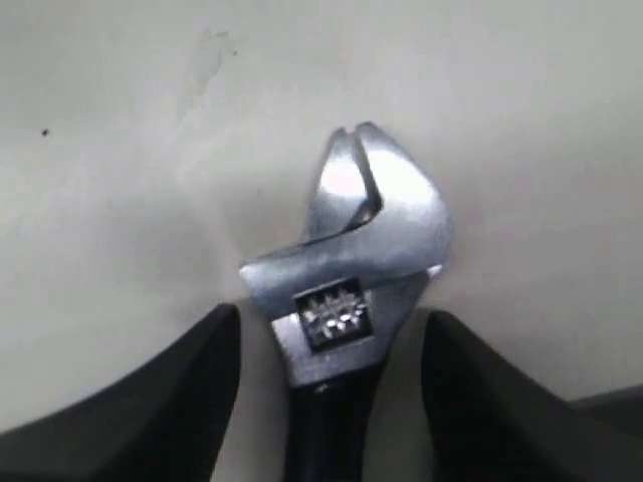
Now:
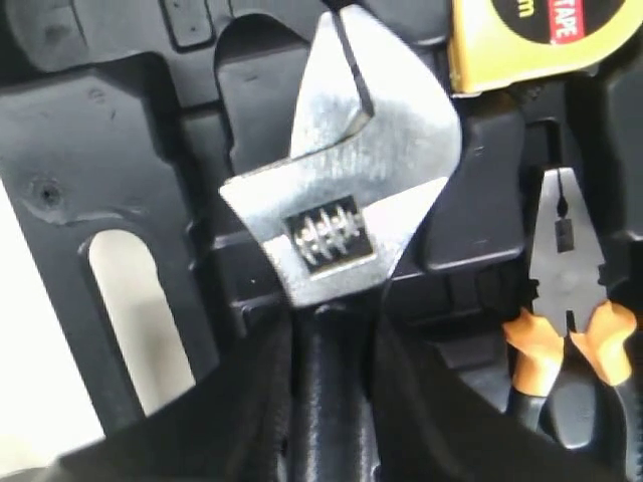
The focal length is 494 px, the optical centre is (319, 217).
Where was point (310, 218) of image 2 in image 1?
moved
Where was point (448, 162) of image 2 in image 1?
moved
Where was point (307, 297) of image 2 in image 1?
moved
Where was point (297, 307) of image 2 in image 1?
moved
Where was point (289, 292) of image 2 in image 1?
moved
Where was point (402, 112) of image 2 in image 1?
moved
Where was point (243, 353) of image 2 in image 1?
on the gripper
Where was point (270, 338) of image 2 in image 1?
on the gripper
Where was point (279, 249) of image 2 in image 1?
moved
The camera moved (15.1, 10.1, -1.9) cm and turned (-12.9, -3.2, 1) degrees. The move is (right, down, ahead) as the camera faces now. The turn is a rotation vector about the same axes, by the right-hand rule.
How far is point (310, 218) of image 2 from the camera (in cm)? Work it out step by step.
Same point in image 1: it moved, so can't triangulate
Depth by eye ≈ 11.4 cm
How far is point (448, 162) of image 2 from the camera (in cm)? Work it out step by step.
Same point in image 1: it moved, so can't triangulate
Depth by eye ≈ 11.1 cm
